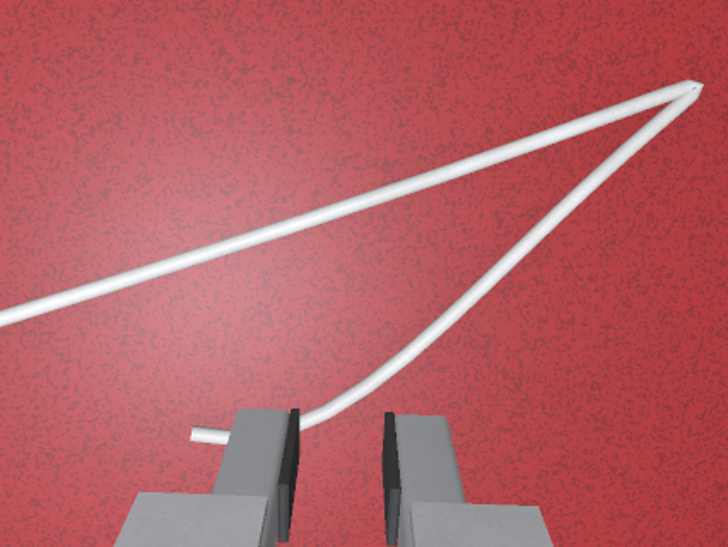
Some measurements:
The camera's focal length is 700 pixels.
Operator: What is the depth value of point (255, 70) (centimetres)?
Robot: 22.4 centimetres, roughly.
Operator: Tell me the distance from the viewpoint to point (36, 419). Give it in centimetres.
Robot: Point (36, 419) sits about 22.8 centimetres away.
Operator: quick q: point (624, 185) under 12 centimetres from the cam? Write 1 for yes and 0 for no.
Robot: 0
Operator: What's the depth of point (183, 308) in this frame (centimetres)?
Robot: Looks like 22.9 centimetres.
